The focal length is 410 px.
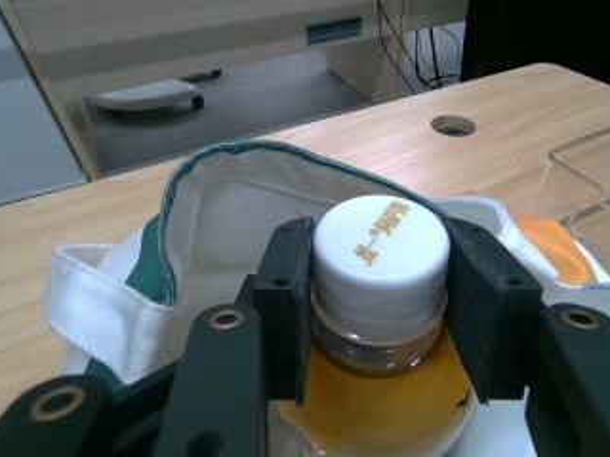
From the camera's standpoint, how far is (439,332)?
86 mm

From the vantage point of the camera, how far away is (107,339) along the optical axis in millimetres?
129

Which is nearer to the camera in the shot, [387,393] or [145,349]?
[387,393]

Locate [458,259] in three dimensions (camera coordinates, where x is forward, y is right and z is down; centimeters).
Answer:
(8.2, 3.1, 0.6)

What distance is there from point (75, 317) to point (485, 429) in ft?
0.513

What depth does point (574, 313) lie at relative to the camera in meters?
0.064

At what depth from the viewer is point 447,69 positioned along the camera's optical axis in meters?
1.813

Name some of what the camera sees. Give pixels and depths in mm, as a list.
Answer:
- white screw cap (382, 246): 80 mm

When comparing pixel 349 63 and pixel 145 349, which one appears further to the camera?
pixel 349 63

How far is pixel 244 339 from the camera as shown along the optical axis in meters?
0.063

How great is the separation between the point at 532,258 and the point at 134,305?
0.118 meters

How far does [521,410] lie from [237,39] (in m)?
1.368

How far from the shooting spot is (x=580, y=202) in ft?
0.815

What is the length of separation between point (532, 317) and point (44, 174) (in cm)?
147.7

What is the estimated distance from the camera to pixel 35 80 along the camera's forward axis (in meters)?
1.139

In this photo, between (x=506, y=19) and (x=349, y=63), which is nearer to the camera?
(x=506, y=19)

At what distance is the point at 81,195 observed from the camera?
389 mm

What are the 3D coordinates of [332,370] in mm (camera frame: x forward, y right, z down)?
(84, 6, 29)
